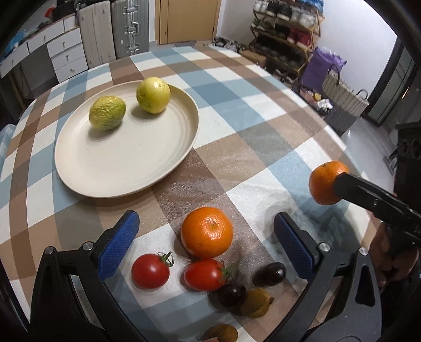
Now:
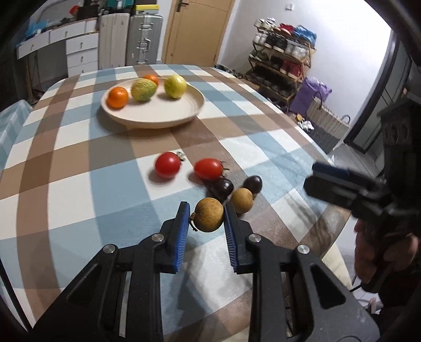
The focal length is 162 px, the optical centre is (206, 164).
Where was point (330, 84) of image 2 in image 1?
[344, 54]
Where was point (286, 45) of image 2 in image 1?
[291, 13]
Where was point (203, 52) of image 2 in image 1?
[200, 26]
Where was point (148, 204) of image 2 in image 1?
[140, 311]
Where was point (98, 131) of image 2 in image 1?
[62, 196]
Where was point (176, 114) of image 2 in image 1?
[158, 148]
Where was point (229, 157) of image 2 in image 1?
[242, 224]
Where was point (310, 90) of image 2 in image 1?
[322, 61]
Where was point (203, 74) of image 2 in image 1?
[199, 58]
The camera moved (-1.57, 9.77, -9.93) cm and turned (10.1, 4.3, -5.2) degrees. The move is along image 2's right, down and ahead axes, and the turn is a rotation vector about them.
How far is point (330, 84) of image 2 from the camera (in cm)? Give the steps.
In image 1: (344, 54)
Lens distortion: too large to triangulate
Depth ~ 112.4 cm
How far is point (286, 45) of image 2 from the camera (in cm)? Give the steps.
In image 1: (291, 13)
Lens distortion: too large to triangulate
Depth ~ 112.7 cm
